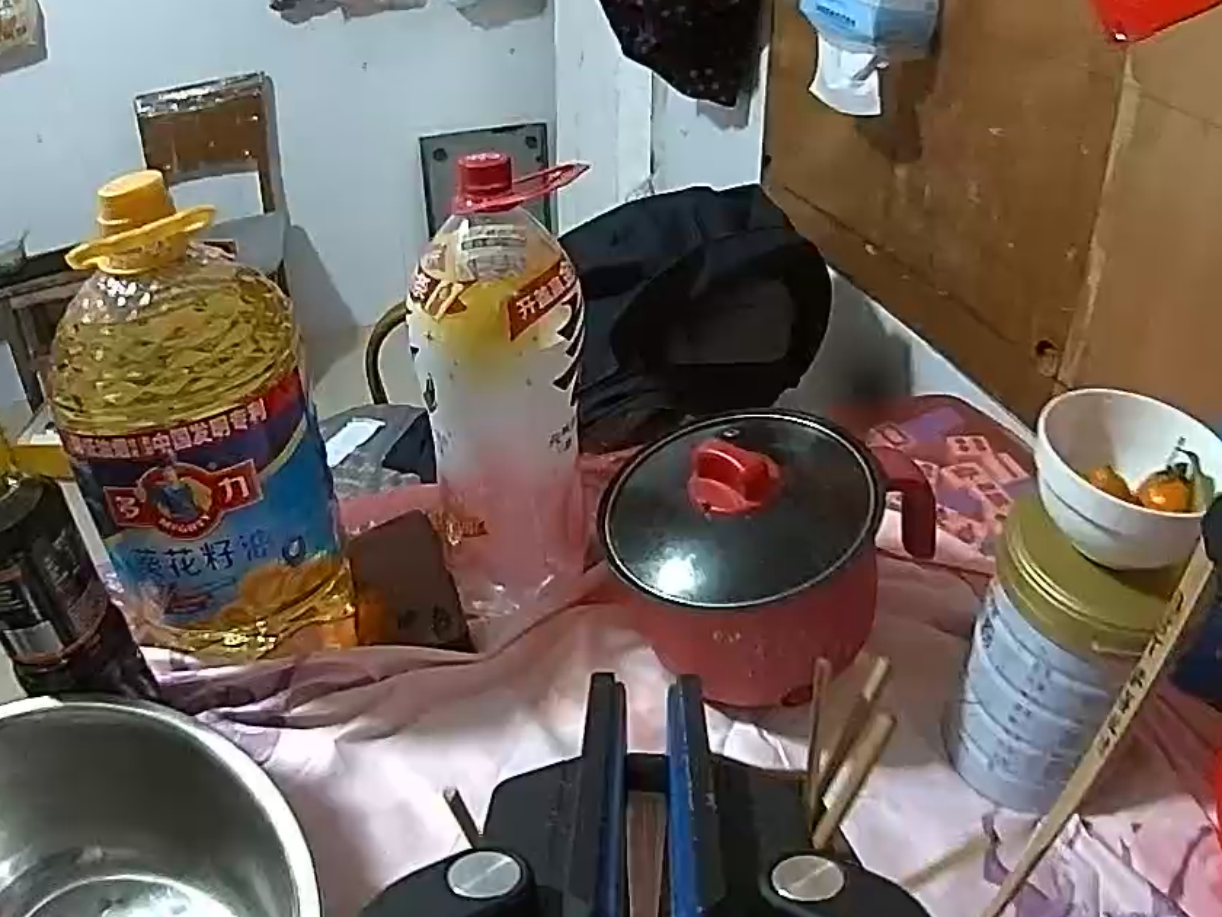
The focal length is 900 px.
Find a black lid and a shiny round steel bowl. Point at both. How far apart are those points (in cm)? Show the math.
Black lid: pixel (745, 564), depth: about 48.9 cm
Shiny round steel bowl: pixel (61, 884), depth: about 40.0 cm
Offset across the image: about 43.7 cm
Depth offset = 48.9 - 40.0 = 8.9 cm
Straight-line distance = sqrt(offset across the image^2 + depth offset^2) = sqrt(43.7^2 + 8.9^2) = 44.6 cm
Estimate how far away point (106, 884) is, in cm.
41.3
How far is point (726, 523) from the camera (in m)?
0.508
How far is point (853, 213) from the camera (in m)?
1.090
